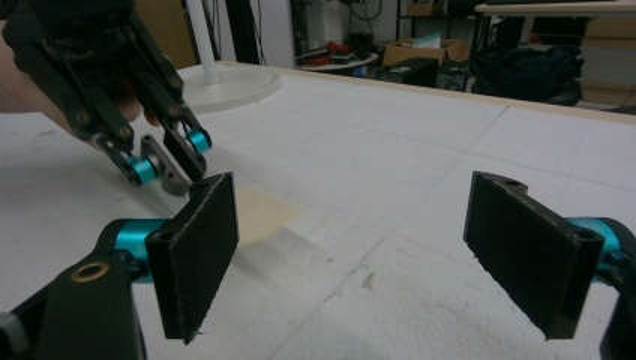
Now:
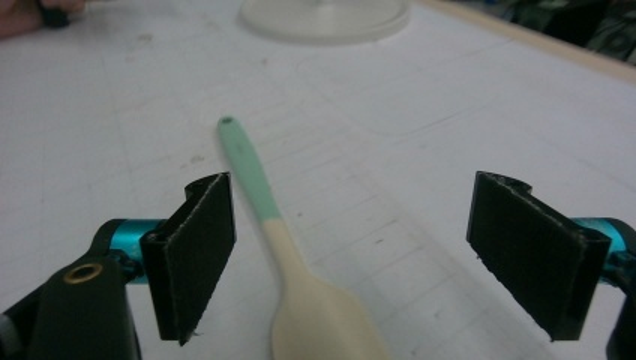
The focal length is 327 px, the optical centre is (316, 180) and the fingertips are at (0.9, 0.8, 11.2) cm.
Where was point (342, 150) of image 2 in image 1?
[242, 167]
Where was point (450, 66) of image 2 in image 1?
[315, 105]
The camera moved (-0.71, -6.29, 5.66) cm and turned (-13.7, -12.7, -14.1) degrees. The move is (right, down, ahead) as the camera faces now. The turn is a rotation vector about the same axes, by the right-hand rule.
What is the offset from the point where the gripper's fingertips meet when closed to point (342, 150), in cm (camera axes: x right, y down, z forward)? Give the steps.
In image 1: (242, 167)
Lens distortion: small
Corrected for the turn = (242, 167) rotated by (13.7, 12.7, 14.1) degrees = (329, 79)
Shift in y = 79 - 150 = -71 px
Pixels from centre = 79 - 180 = -101 px
Depth = (focal length · move down - pixels from centre · move ahead) / shift = (327 · (-6.29) - (-101) · 5.66) / (-71) = (-2056.83 - (-571.66)) / (-71) = -1485.17 / (-71) = 20.9 cm
Right of the camera = (x - centre x) · depth / focal length = (342 - 316) · 20.9 / 327 = 1.7 cm
Down from the camera = (y - centre y) · depth / focal length = (150 - 180) · 20.9 / 327 = -1.9 cm
Offset = (right, down, depth) - fingertips = (1.7, -1.9, 20.9) - (0.9, 0.8, 11.2) = (0.8, -2.7, 9.7) cm
Between the fingers? no
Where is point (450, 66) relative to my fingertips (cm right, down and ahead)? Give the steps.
In image 1: (315, 105)
Lens distortion: small
Corrected for the turn = (315, 105) rotated by (13.7, 12.7, 14.1) degrees = (423, 25)
Shift in y = 25 - 66 = -41 px
Pixels from centre = 25 - 180 = -155 px
Depth = (focal length · move down - pixels from centre · move ahead) / shift = (327 · (-6.29) - (-155) · 5.66) / (-41) = (-2056.83 - (-877.3)) / (-41) = -1179.53 / (-41) = 28.8 cm
Right of the camera = (x - centre x) · depth / focal length = (450 - 316) · 28.8 / 327 = 11.8 cm
Down from the camera = (y - centre y) · depth / focal length = (66 - 180) · 28.8 / 327 = -10.0 cm
Offset = (right, down, depth) - fingertips = (11.8, -10.0, 28.8) - (0.9, 0.8, 11.2) = (10.9, -10.8, 17.6) cm
Between the fingers? no
